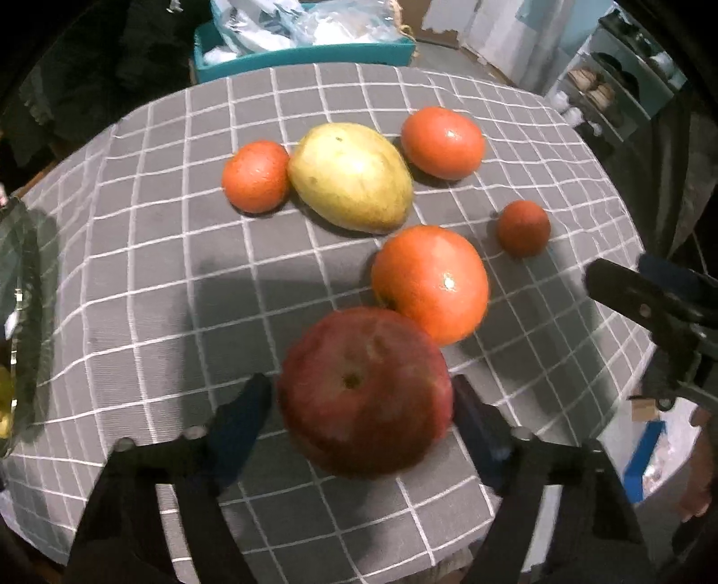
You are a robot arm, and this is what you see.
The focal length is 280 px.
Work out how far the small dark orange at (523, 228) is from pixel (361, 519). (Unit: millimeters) around 213 millimeters
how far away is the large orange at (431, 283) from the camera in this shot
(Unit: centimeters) around 11.4 centimeters
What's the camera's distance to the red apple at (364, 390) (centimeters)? around 8.7 centimeters
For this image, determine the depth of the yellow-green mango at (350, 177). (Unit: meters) around 0.125 meters
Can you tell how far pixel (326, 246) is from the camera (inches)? around 6.7 inches
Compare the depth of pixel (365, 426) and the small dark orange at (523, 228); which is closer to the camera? pixel (365, 426)
